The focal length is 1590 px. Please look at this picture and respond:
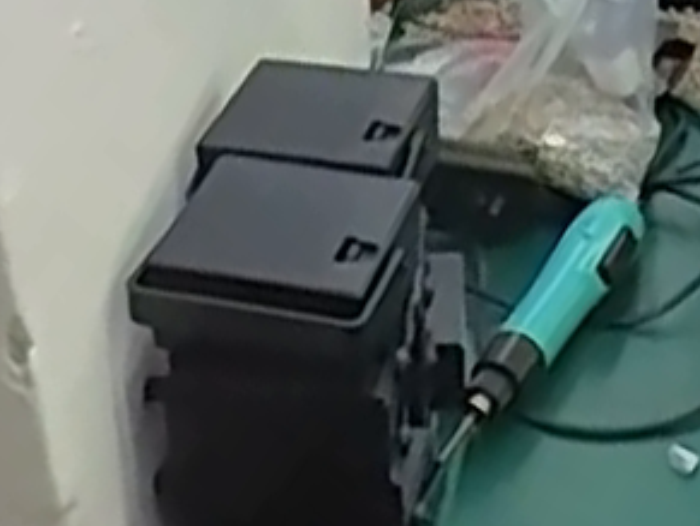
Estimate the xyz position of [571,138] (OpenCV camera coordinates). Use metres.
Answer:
(0.135, -0.077, 0.968)

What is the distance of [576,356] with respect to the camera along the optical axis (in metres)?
0.852

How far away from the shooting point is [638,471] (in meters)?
0.791

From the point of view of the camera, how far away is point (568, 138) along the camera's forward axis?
968mm

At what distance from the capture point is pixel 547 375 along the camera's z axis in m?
0.815

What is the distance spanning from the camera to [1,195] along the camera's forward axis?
48.4 cm

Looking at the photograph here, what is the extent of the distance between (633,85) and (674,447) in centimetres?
29.9

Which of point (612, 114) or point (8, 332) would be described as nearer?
point (8, 332)

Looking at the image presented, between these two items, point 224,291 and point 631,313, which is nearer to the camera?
point 224,291

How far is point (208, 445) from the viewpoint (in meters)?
0.684

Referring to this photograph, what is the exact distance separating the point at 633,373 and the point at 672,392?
1.20 inches

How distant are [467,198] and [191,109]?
0.894 feet

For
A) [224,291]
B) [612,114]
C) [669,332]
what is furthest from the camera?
[612,114]

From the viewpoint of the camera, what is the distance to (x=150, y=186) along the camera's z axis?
25.82 inches

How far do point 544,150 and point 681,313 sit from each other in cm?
14.3

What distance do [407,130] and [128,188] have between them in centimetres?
12.3

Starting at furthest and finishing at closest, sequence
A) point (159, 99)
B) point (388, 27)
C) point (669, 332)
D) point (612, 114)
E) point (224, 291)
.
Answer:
point (388, 27), point (612, 114), point (669, 332), point (159, 99), point (224, 291)

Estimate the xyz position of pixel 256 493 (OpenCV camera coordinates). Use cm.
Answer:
(-4.0, 9.8, 67.9)

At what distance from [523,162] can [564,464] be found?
0.232 m

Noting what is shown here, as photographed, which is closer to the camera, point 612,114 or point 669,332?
point 669,332

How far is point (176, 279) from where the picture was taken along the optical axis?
583 mm

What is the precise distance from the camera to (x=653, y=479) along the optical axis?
788mm

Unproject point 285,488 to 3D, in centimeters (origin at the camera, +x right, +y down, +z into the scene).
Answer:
(-2.7, 9.6, 67.5)
